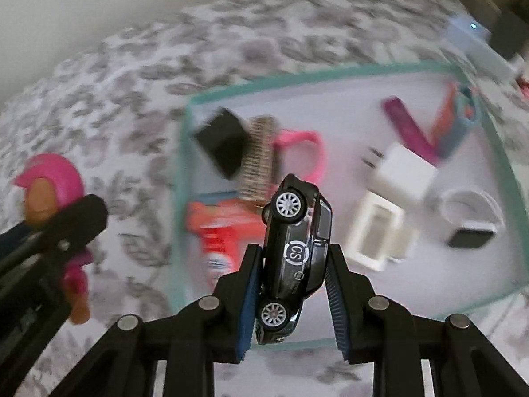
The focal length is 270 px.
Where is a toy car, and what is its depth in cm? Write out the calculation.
Location: (296, 216)
Edges: (264, 258), (325, 261)
Size in the image = √((325 − 264)² + (261 − 258)²) = 61 px
True size ≈ 2.5 cm
Distance from the camera = focal length × true size / size in the image = 270 × 2.5 / 61 = 11.1 cm
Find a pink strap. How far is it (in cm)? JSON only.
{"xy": [286, 138], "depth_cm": 23.9}
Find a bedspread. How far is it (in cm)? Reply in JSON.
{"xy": [108, 108], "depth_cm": 32.9}
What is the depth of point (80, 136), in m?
0.319
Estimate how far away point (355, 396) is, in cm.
15.9
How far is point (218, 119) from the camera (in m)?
0.214
